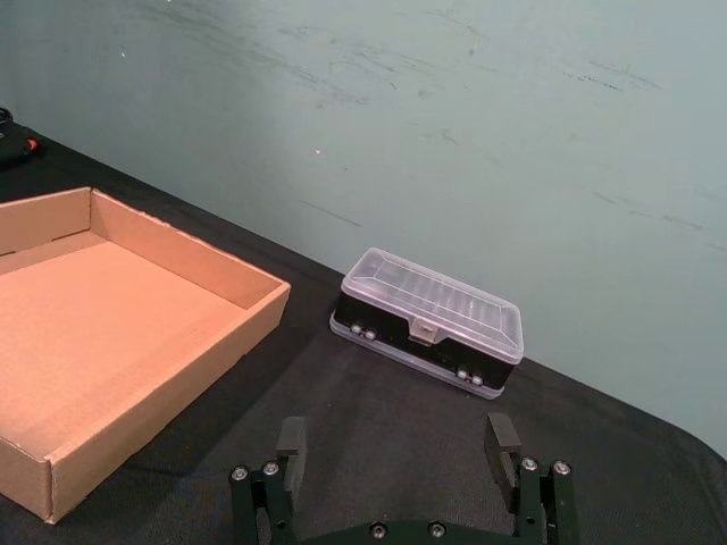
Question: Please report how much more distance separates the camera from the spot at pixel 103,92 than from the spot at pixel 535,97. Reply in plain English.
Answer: The spot at pixel 103,92 sits deeper in the scene than the spot at pixel 535,97, by 23.6 cm.

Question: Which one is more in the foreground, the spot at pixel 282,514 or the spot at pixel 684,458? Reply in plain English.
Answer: Of the two, the spot at pixel 282,514 and the spot at pixel 684,458, the one nearest the camera is the spot at pixel 282,514.

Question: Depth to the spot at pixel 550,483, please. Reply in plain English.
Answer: From the look of it, the spot at pixel 550,483 is 13.0 cm from the camera.

